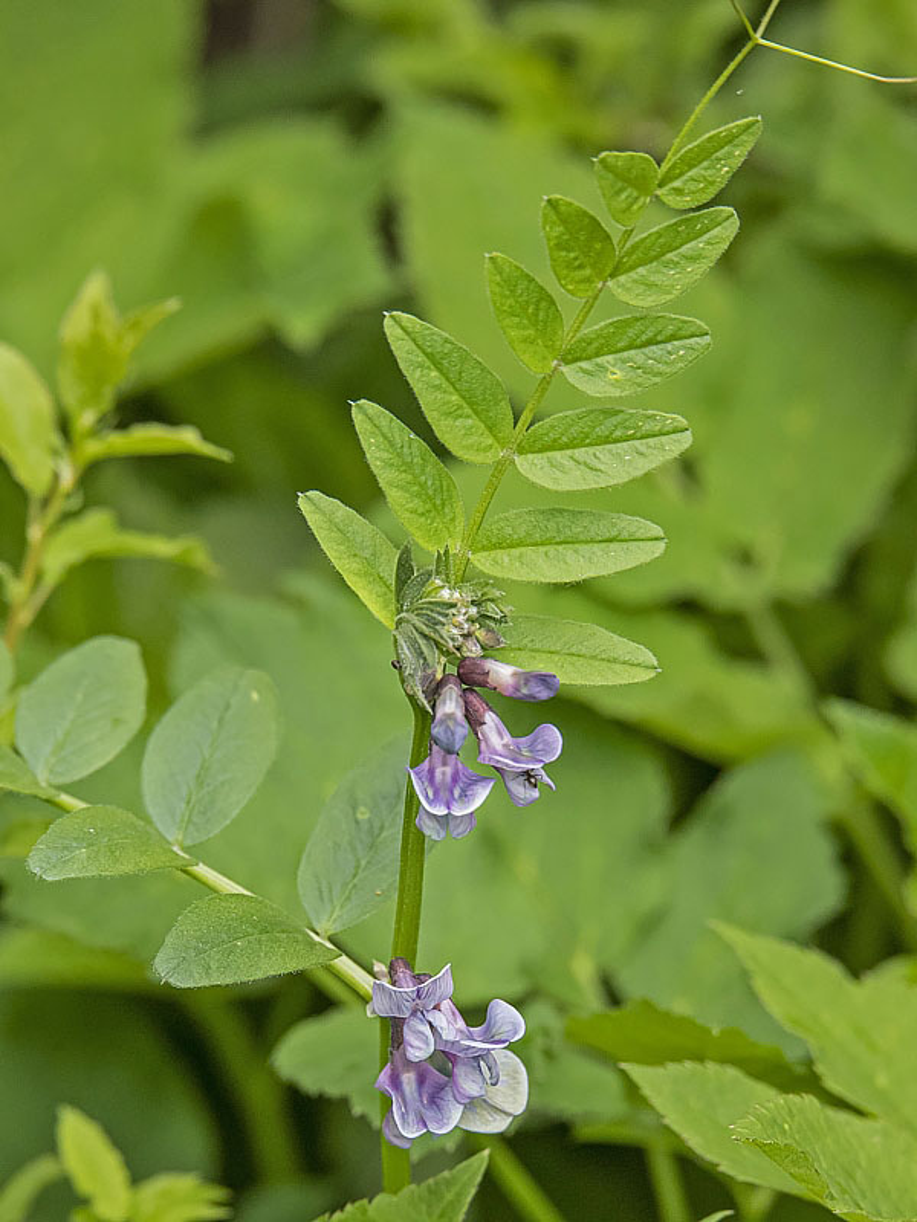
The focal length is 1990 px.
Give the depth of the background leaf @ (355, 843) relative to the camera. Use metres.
0.281 metres
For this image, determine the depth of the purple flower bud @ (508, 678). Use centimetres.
23.9 centimetres
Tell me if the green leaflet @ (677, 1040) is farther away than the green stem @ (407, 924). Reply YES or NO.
YES
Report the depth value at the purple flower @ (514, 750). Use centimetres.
24.0 centimetres
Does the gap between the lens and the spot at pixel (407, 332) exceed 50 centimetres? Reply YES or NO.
NO
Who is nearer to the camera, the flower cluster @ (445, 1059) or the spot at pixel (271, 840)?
The flower cluster @ (445, 1059)
